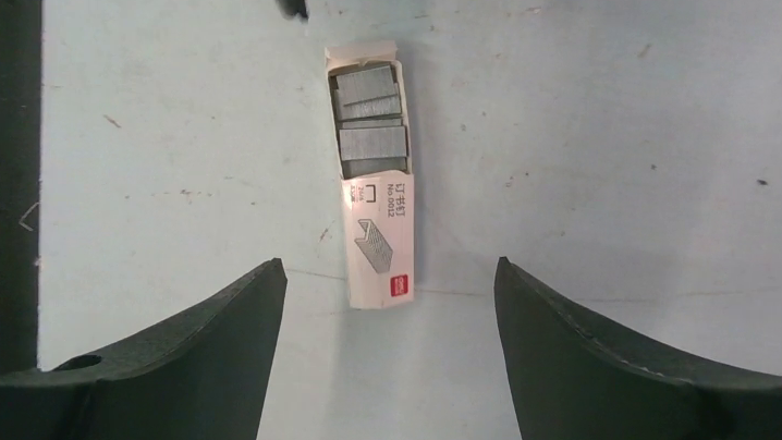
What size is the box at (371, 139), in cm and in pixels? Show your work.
Actual size ~ 10.6 cm
Endpoints: (362, 43), (389, 307)
Apparent size = sqrt((389 - 362)**2 + (307 - 43)**2) = 265 px
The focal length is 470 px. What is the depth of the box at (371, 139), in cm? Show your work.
Depth = focal length * actual size / apparent size = 470 * 10.6 / 265 = 18.8 cm
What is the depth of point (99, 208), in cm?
19.0
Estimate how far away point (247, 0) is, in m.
0.180
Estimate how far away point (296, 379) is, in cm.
22.1
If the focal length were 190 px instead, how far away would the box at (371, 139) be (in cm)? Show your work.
Depth = focal length * actual size / apparent size = 190 * 10.6 / 265 = 7.6 cm
